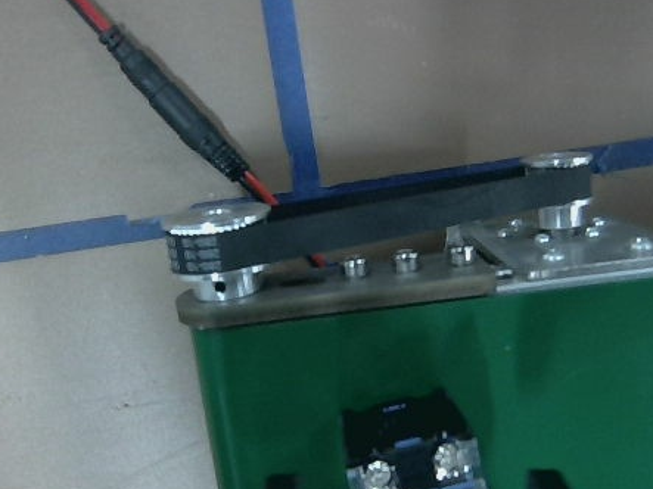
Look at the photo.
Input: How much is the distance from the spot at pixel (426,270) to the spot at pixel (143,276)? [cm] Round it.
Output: 11 centimetres.
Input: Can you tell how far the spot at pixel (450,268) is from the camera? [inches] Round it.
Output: 7 inches.
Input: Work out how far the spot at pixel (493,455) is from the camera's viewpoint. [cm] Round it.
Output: 18 centimetres.
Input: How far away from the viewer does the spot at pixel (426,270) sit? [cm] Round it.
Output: 18 centimetres.
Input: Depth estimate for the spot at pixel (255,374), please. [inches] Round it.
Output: 7 inches.
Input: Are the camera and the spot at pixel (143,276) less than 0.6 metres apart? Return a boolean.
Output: True
